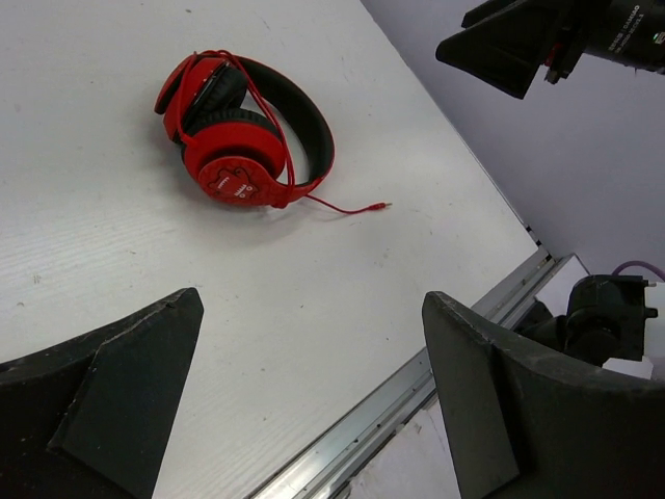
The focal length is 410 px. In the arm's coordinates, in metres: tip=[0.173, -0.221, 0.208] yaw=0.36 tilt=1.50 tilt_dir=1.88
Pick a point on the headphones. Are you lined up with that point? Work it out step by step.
Headphones: at (236, 155)
Where the gripper would land if lowered straight down: (174, 408)
Error right in the image ≈ -0.009 m, ignoring height (the point only appears right of the landing spot because of the viewpoint)
Error up in the image ≈ 0.177 m
Image right, in the arm's axes = (cos(yaw), sin(yaw)) = (cos(0.36), sin(0.36)) = (0.936, 0.352)
Image up, in the arm's axes = (-sin(yaw), cos(yaw)) = (-0.352, 0.936)
Move = error right × image right + error up × image up = -0.009 × (0.936, 0.352) + 0.177 × (-0.352, 0.936) = (-0.071, 0.163) m
Target = tip + move = (0.173, -0.221) + (-0.071, 0.163) = (0.102, -0.058) m
Distance to move = √((-0.071)² + 0.163²) = 0.178 m
Lined up (within 0.02 m)? 0.178 ≥ 0.02, so no
